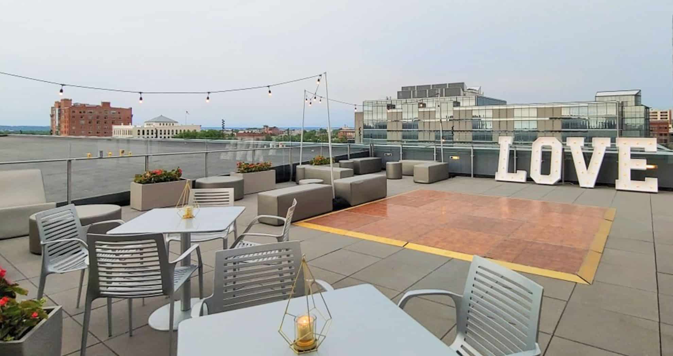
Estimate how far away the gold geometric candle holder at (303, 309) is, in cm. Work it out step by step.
Edges: (303, 255), (297, 354)
Real size: about 36.0 cm
Size in the image = sqrt((303 - 297)^2 + (354 - 255)^2) = 99 px
Focal length: about 380 px
Distance = focal length * real size / size in the image = 380 * 36.0 / 99 = 138.2 cm
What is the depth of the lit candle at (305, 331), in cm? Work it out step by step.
Edges: (305, 314), (305, 351)
Real size: about 12.7 cm
Size in the image = 351 - 314 = 37 px
Distance = focal length * real size / size in the image = 380 * 12.7 / 37 = 130.4 cm
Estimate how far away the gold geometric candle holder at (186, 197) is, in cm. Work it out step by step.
Edges: (186, 180), (193, 217)
Real size: about 32.6 cm
Size in the image = sqrt((193 - 186)^2 + (217 - 180)^2) = 38 px
Distance = focal length * real size / size in the image = 380 * 32.6 / 38 = 326.0 cm
